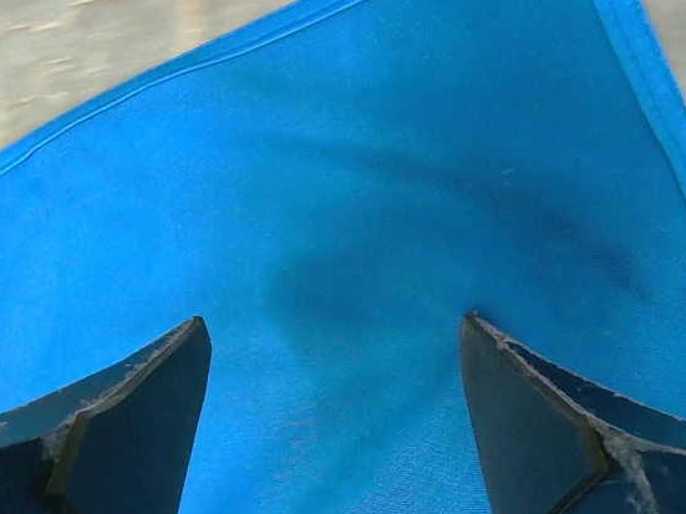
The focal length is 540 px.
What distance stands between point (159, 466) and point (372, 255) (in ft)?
0.27

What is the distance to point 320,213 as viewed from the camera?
0.543 feet

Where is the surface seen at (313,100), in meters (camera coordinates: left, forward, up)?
(0.009, 0.163, 0.047)

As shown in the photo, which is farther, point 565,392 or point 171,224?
point 171,224

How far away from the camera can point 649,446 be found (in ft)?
0.21

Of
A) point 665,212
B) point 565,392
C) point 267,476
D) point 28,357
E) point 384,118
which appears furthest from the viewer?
point 28,357

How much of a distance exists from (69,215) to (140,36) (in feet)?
0.23

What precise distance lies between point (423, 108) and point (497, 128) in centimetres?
2.1

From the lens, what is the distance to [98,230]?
0.638 ft

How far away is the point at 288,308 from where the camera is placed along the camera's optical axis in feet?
0.56

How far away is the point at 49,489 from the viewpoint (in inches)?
2.63

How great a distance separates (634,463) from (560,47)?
0.11 metres

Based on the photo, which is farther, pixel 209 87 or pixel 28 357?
pixel 28 357

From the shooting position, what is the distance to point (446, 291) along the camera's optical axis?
15.5 cm

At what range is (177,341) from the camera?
0.12 meters

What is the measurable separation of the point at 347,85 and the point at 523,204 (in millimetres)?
62

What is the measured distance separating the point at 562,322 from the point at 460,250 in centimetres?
3.3

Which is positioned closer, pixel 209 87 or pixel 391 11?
pixel 391 11

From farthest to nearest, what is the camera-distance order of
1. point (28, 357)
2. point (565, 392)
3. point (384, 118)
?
1. point (28, 357)
2. point (384, 118)
3. point (565, 392)

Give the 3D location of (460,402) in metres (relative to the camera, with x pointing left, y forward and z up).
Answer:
(-0.034, 0.156, -0.042)

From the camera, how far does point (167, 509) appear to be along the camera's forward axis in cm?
11.2

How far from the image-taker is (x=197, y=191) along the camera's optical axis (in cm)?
17.9

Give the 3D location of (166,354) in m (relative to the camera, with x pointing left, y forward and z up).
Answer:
(0.037, 0.112, -0.020)
